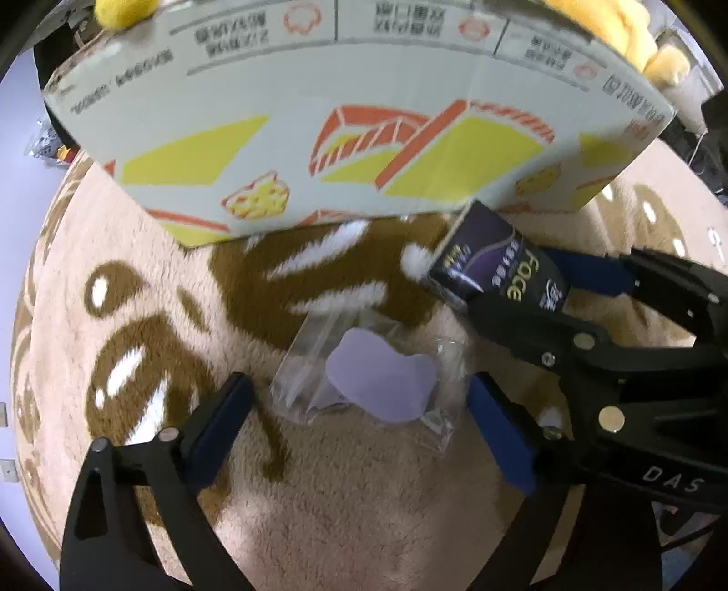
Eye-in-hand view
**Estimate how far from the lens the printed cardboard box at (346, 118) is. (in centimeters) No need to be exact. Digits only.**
7

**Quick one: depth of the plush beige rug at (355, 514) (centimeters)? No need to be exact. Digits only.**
10

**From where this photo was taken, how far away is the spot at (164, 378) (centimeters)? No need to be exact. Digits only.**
11

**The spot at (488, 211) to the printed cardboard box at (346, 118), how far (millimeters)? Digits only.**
71

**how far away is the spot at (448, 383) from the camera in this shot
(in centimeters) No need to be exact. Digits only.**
11

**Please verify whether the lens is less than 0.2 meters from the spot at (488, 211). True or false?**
true

